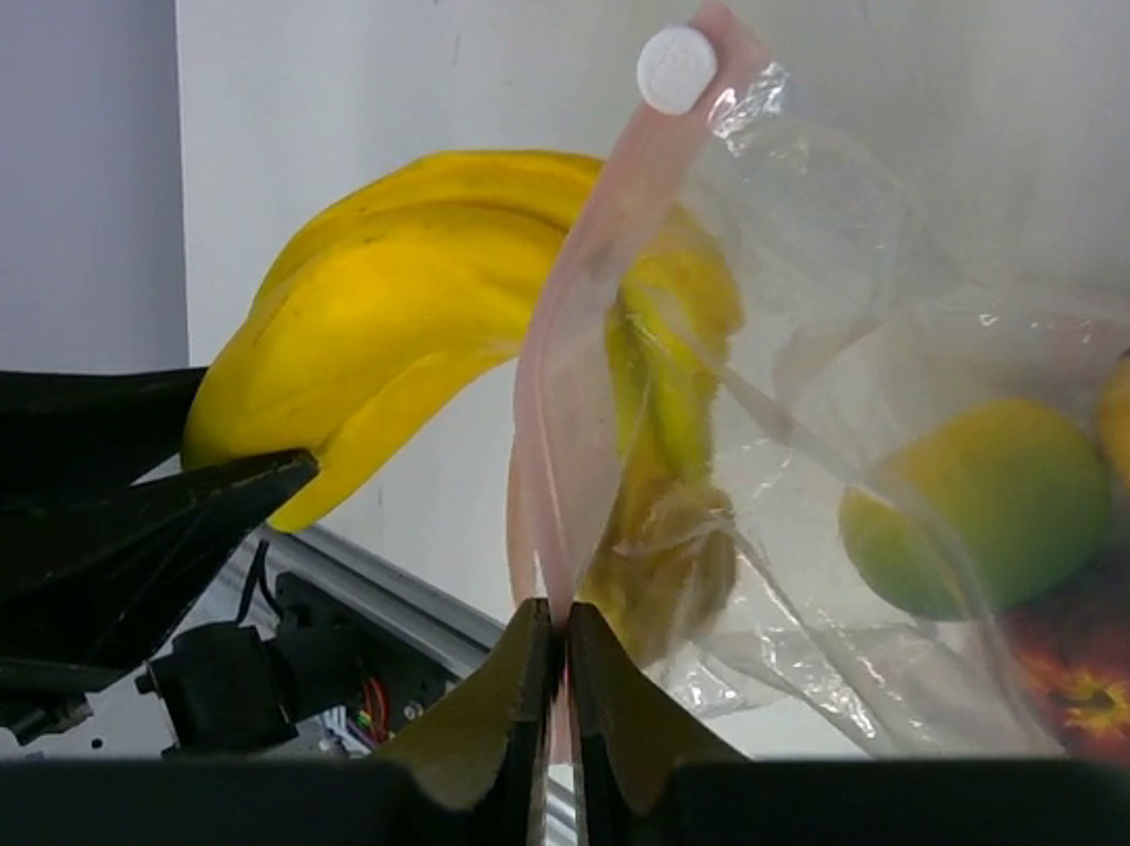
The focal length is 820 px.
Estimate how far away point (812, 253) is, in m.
0.33
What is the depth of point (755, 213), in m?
0.33
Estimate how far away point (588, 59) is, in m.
0.38
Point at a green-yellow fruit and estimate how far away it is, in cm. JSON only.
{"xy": [1010, 480], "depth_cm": 27.0}
